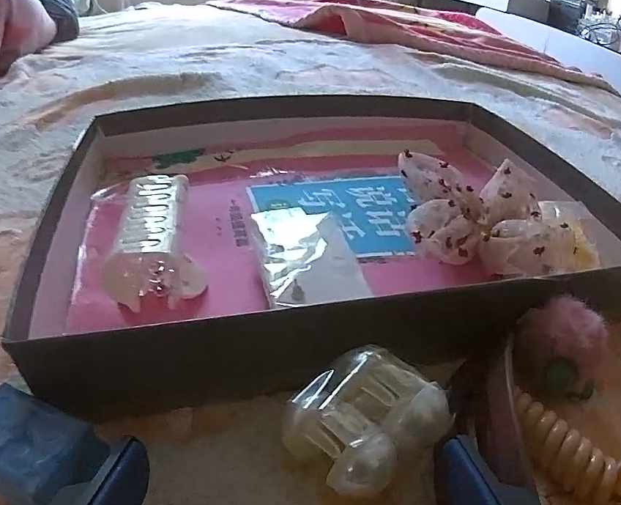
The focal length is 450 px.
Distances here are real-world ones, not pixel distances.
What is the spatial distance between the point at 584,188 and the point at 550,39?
2.020 meters

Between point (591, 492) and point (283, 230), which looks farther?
point (283, 230)

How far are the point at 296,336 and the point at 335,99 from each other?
244 mm

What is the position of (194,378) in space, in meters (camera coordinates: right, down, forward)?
(-0.036, 0.038, 0.132)

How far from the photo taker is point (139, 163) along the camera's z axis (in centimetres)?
29.6

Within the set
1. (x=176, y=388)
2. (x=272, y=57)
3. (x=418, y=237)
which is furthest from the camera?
(x=272, y=57)

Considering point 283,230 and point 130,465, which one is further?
point 283,230

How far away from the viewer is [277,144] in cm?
32.2

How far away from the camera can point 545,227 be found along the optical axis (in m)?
0.181

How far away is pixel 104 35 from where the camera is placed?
0.904m

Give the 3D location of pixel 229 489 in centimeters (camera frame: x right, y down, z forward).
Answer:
(-2.3, 6.7, 11.5)

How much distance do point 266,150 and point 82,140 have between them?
5.00 inches

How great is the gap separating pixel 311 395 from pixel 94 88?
46.6cm

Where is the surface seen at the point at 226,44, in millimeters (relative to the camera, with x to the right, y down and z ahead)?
(-129, -342, 672)

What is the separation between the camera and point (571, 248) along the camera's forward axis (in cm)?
18.1

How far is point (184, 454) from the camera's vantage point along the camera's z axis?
4.86 inches

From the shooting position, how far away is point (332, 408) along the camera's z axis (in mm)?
109

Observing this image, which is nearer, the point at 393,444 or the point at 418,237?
the point at 393,444

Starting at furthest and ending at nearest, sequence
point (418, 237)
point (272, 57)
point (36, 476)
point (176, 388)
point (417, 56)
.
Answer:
point (417, 56), point (272, 57), point (418, 237), point (176, 388), point (36, 476)

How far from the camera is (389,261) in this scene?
211mm

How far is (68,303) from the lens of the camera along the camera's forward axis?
0.173 metres

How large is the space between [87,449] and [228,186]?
188mm

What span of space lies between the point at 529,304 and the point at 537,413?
0.041 meters
